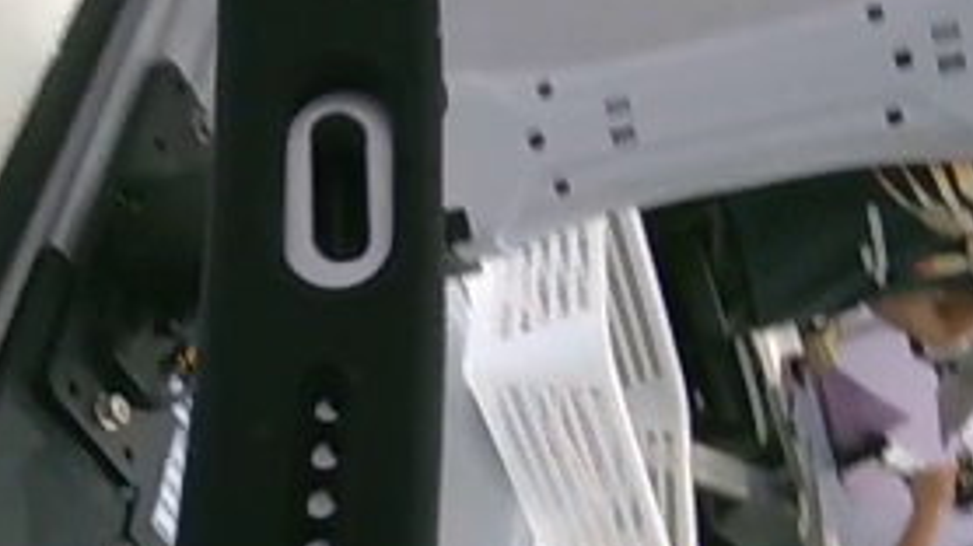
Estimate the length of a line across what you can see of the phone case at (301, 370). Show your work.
Real size ≈ 1.2 cm
Edge pixels: (201, 365), (442, 379)
Size in the image = √((442 − 201)² + (379 − 365)²) = 241 px
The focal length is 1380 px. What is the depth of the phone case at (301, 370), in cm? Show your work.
Distance from the camera = focal length × real size ÷ size in the image = 1380 × 1.2 ÷ 241 = 6.9 cm
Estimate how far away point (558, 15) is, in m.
0.82
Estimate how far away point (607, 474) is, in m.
0.95
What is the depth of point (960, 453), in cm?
347.8
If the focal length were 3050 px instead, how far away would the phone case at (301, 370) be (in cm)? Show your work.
Distance from the camera = focal length × real size ÷ size in the image = 3050 × 1.2 ÷ 241 = 15.2 cm
